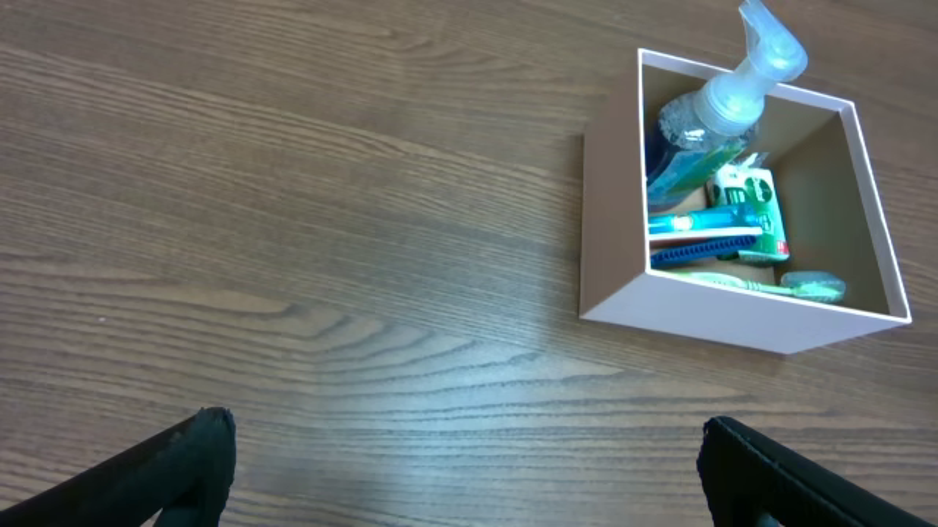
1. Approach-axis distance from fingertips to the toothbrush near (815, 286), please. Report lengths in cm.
24.2 centimetres
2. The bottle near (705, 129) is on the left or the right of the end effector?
Right
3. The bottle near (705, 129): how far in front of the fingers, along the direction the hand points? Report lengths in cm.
26.6 centimetres
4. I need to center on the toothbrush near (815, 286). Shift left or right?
Right
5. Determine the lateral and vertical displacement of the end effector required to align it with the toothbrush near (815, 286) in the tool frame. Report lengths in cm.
26.0 centimetres right, then 9.8 centimetres down
